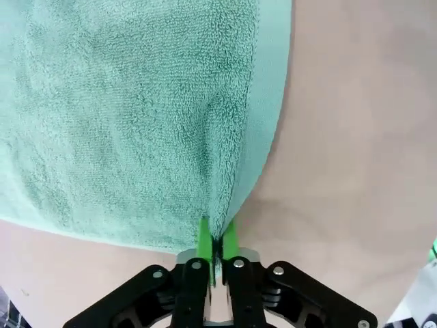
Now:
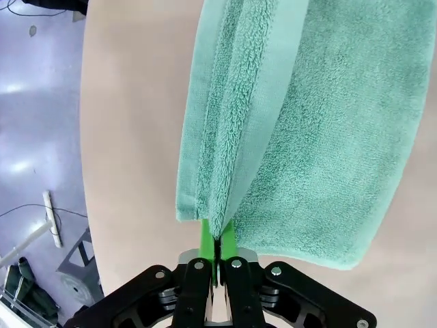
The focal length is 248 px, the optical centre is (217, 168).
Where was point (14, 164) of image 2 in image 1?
out of view
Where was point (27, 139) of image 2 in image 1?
out of view
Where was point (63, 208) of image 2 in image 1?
hidden
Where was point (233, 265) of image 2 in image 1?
on the gripper
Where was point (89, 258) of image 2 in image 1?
hidden
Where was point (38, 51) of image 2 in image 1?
out of view
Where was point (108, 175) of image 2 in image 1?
out of view
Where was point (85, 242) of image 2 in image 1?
hidden
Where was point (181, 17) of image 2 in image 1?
out of view
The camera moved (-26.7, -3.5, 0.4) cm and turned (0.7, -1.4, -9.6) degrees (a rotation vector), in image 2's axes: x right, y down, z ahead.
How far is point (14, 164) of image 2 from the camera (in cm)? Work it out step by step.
Match in image 1: out of view, so can't triangulate
Estimated depth ≈ 151.5 cm
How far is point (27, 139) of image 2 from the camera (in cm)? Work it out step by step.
Match in image 1: out of view, so can't triangulate
Estimated depth ≈ 138.7 cm
